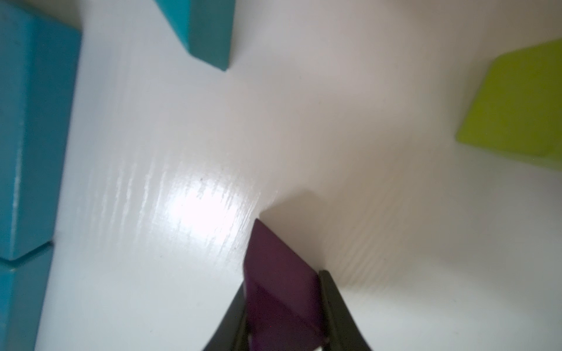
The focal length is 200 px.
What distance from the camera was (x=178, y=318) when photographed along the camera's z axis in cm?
10.5

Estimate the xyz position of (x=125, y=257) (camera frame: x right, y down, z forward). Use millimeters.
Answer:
(-76, 38, 94)

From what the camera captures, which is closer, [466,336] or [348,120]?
[348,120]

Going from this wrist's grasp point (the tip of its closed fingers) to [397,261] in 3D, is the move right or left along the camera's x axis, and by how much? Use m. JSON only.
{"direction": "right", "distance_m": 0.055}

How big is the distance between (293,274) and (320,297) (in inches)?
0.60

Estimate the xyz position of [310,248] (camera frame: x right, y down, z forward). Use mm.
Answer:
(13, 35, 96)

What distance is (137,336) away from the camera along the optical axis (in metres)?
0.108

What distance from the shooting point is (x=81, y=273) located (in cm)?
9.6

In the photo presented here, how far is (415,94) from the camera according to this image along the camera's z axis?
7.7cm

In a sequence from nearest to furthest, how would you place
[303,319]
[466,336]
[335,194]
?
[303,319], [335,194], [466,336]

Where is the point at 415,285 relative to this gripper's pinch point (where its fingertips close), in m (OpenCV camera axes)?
(0.068, 0.004, 0.008)

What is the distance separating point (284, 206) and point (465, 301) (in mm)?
111

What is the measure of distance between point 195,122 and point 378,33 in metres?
0.075

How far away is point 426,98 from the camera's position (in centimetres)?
7.7

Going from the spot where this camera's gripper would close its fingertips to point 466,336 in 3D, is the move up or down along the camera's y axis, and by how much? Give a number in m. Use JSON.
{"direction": "down", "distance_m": 0.038}

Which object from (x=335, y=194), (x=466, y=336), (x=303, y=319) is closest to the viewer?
(x=303, y=319)

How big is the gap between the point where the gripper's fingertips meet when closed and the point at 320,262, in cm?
1.9

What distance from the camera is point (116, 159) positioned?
0.081 metres

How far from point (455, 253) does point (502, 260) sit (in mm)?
25

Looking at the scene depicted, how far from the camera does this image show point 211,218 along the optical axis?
0.296ft

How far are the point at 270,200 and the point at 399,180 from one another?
2.26 inches

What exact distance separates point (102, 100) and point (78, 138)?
1.9 centimetres

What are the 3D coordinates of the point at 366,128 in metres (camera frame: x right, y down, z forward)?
(0.033, -0.017, 0.080)

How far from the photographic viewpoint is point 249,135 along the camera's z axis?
0.262 feet

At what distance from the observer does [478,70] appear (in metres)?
0.075
